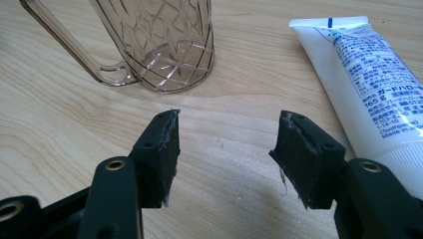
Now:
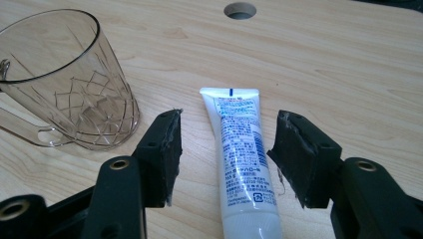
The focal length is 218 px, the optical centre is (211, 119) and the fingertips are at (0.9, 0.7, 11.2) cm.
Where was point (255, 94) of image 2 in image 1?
[363, 22]
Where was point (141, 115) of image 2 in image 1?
[215, 57]
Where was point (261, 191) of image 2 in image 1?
out of view
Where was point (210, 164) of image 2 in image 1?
[315, 106]
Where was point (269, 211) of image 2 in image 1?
out of view
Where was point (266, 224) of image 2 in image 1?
out of view
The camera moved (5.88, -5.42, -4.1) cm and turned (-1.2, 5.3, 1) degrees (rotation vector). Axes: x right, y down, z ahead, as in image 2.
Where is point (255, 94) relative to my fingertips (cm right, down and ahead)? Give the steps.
Match in image 1: (363, 22)
Lens distortion: small
Without the rotation = (363, 22) rotated by (1.2, -5.3, -1) degrees = (334, 20)
Disparity in x = 334 - 255 = 79 px
Pixels from centre = 334 - 211 = 123 px
Depth = (focal length * move right - pixels from centre * move ahead) / disparity = (218 * 5.88 - 123 * (-4.1)) / 79 = (1281.84 - (-504.3)) / 79 = 1786.14 / 79 = 22.6 cm
Right of the camera = (x - centre x) * depth / focal length = (255 - 211) * 22.6 / 218 = 4.6 cm
Down from the camera = (y - centre y) * depth / focal length = (94 - 119) * 22.6 / 218 = -2.6 cm
Offset = (right, down, depth) - fingertips = (4.6, -2.6, 22.6) - (0.9, 0.7, 11.2) = (3.7, -3.3, 11.4) cm
Between the fingers? no
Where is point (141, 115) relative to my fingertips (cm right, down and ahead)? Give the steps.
Match in image 1: (215, 57)
Lens distortion: small
Without the rotation = (215, 57) rotated by (1.2, -5.3, -1) degrees = (194, 52)
Disparity in y = 52 - 115 = -63 px
Pixels from centre = 52 - 119 = -67 px
Depth = (focal length * move down - pixels from centre * move ahead) / disparity = (218 * (-5.42) - (-67) * (-4.1)) / (-63) = (-1181.56 - 274.7) / (-63) = -1456.26 / (-63) = 23.1 cm
Right of the camera = (x - centre x) * depth / focal length = (141 - 211) * 23.1 / 218 = -7.4 cm
Down from the camera = (y - centre y) * depth / focal length = (115 - 119) * 23.1 / 218 = -0.4 cm
Offset = (right, down, depth) - fingertips = (-7.4, -0.4, 23.1) - (0.9, 0.7, 11.2) = (-8.3, -1.1, 11.9) cm
Between the fingers? no
